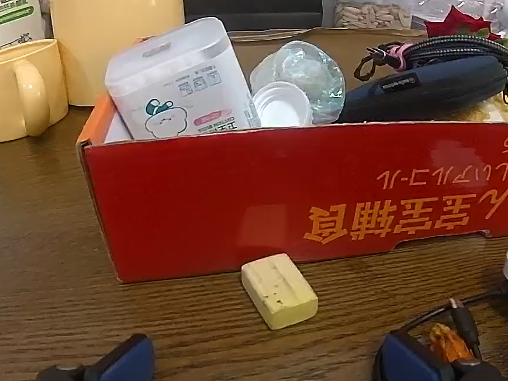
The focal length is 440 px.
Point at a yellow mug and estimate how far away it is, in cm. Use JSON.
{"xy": [17, 83], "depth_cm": 30.4}
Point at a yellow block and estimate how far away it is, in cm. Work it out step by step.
Pixel: (280, 292)
Edges: (255, 305), (302, 276)
Size in pixels = sqrt((302 - 255)^2 + (305 - 276)^2) = 55 px
True size: about 2.4 cm
Distance from the camera = focal length * true size / size in pixels = 440 * 2.4 / 55 = 19.2 cm
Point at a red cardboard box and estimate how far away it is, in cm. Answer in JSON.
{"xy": [196, 205], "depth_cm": 17.4}
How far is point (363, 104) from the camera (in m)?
0.27
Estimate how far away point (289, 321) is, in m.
0.17
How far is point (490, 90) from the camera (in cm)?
23.0
